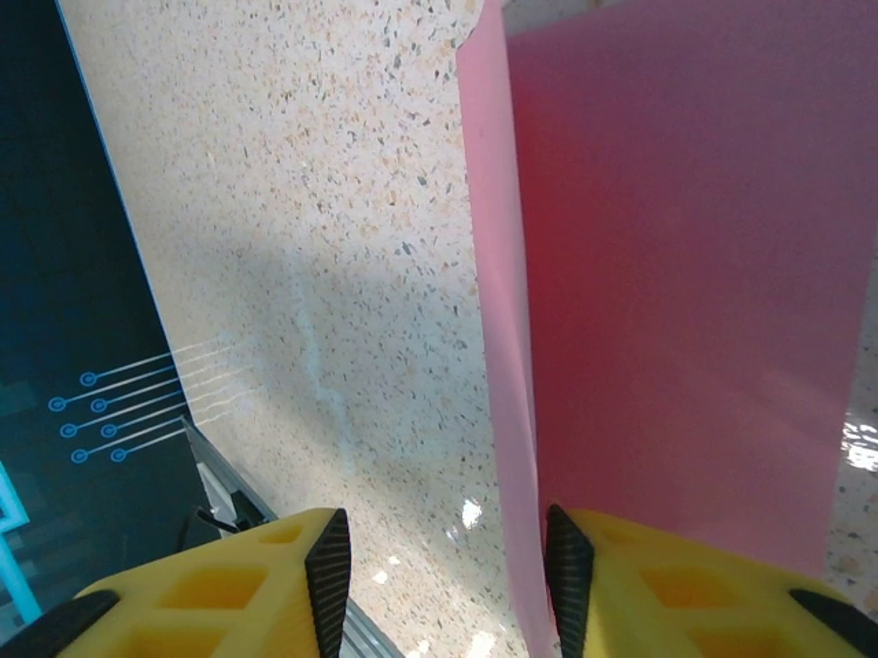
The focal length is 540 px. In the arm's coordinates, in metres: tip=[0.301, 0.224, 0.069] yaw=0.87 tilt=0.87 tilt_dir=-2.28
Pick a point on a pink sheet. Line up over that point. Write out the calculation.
Pink sheet: pixel (696, 136)
Going straight down, the gripper lands at: (641, 407)
Error right in the picture ≈ 0.001 m
Error up in the picture ≈ 0.061 m
Picture right, in the arm's axes = (cos(yaw), sin(yaw)) = (cos(0.87), sin(0.87)) = (0.645, 0.764)
Picture up, in the arm's axes = (-sin(yaw), cos(yaw)) = (-0.764, 0.645)
Move = error right × picture right + error up × picture up = 0.001 × (0.645, 0.764) + 0.061 × (-0.764, 0.645) = (-0.046, 0.040) m
New position = tip + move = (0.301, 0.224) + (-0.046, 0.040) = (0.255, 0.264) m
Length of the move = √((-0.046)² + 0.040²) = 0.061 m
Lined up to begin with (within 0.02 m)? 0.061 ≥ 0.02, so no
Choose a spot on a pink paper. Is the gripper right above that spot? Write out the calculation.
Pink paper: pixel (483, 71)
Going straight down, the gripper lands at: (641, 407)
Error right in the picture ≈ -0.056 m
Error up in the picture ≈ 0.072 m
Picture right, in the arm's axes = (cos(yaw), sin(yaw)) = (cos(0.87), sin(0.87)) = (0.645, 0.764)
Picture up, in the arm's axes = (-sin(yaw), cos(yaw)) = (-0.764, 0.645)
Move = error right × picture right + error up × picture up = -0.056 × (0.645, 0.764) + 0.072 × (-0.764, 0.645) = (-0.091, 0.004) m
New position = tip + move = (0.301, 0.224) + (-0.091, 0.004) = (0.210, 0.228) m
Length of the move = √((-0.091)² + 0.004²) = 0.091 m
Lined up (within 0.02 m)? 0.091 ≥ 0.02, so no
